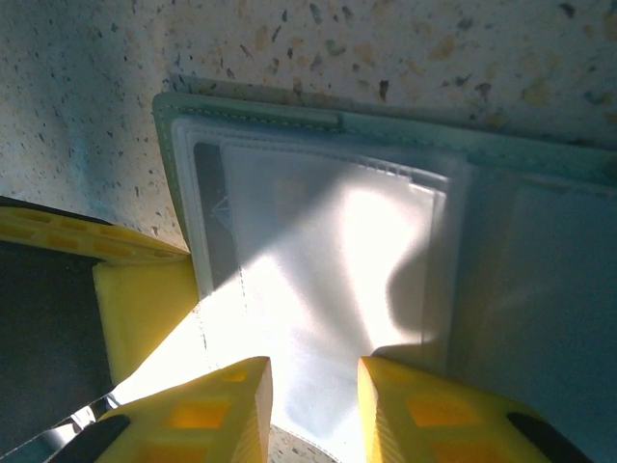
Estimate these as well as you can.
<question>What distance is the frosted pocket at pixel <318, 251> from the camera at? (Unit: inches)</question>
<answer>3.4</answer>
<question>What's the camera's distance to the spot at <206, 199>? (Unit: inches)</question>
<answer>3.9</answer>
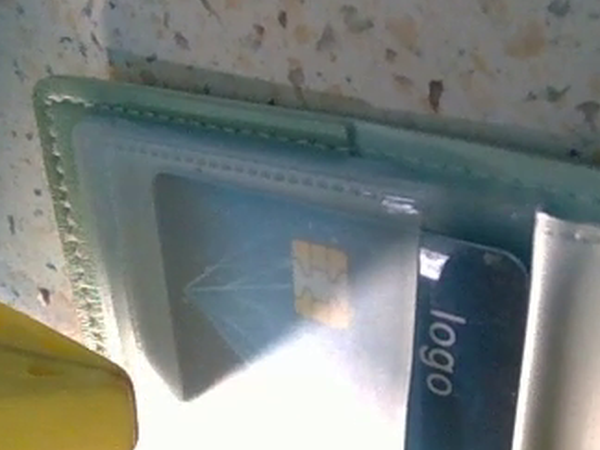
<question>What distance is the gold chip at pixel <321, 284> from the camera at? (Unit: inches)</question>
<answer>3.6</answer>
<question>What's the camera's distance to the holder at pixel <349, 145>? (Unit: inches)</question>
<answer>3.5</answer>
